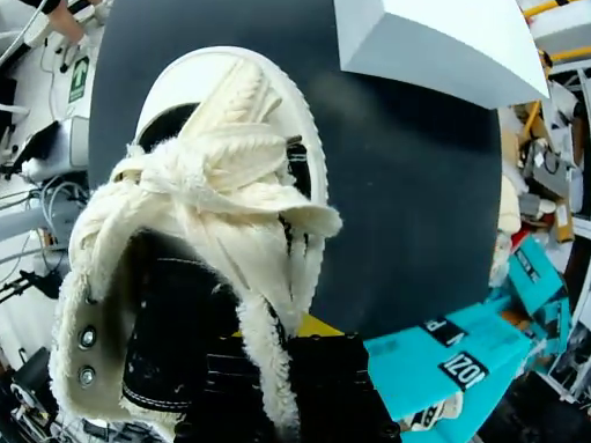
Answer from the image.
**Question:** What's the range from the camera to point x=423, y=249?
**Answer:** About 331 mm from the camera.

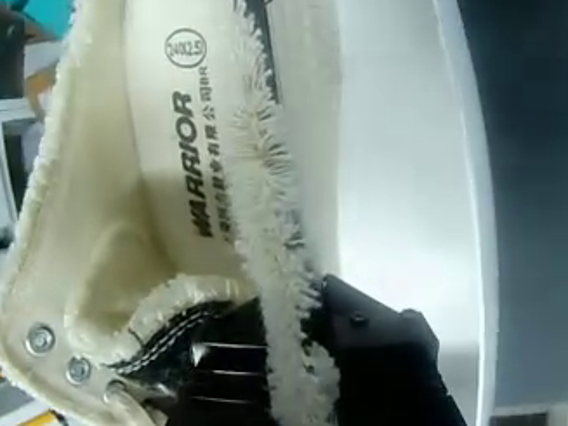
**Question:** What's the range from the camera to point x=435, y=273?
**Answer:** About 144 mm from the camera.

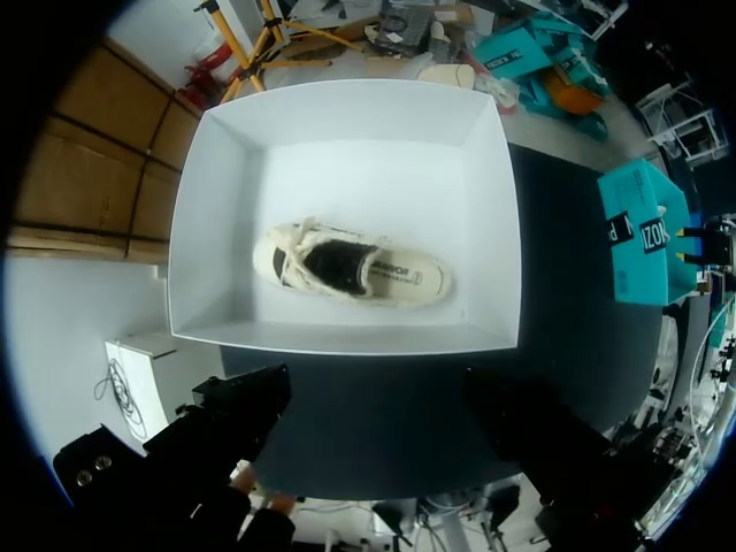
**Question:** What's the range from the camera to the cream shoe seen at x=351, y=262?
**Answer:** About 263 mm from the camera.

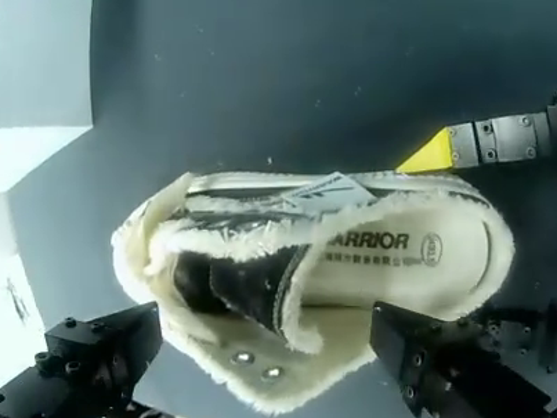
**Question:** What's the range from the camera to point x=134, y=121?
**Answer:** About 232 mm from the camera.

